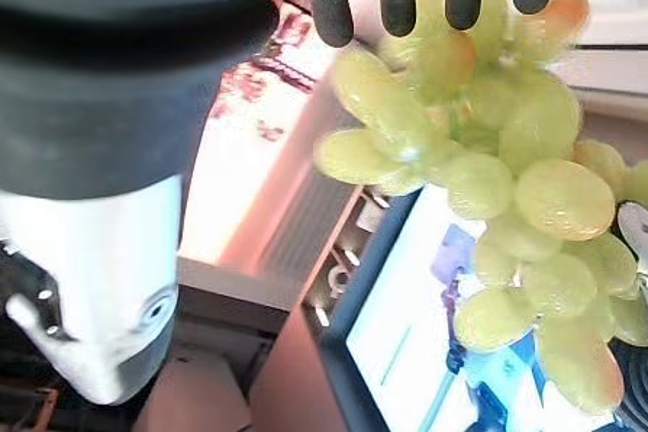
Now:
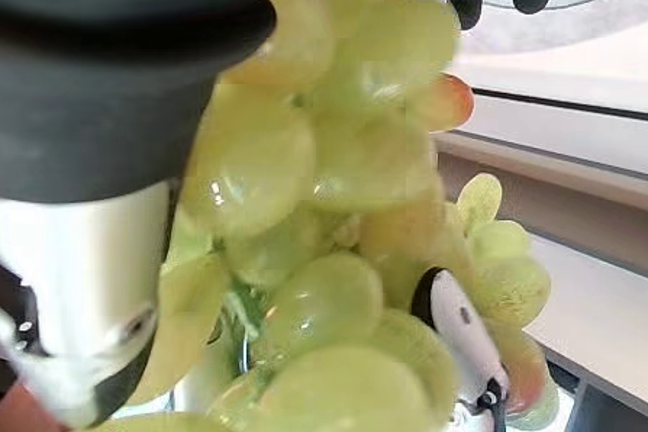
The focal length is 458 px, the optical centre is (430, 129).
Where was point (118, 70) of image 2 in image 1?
on the gripper
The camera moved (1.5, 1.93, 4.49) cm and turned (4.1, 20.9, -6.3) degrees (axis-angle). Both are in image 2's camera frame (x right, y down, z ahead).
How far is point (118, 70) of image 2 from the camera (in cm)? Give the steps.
In image 1: it moves with the camera, so can't triangulate
Estimated depth: about 5.1 cm
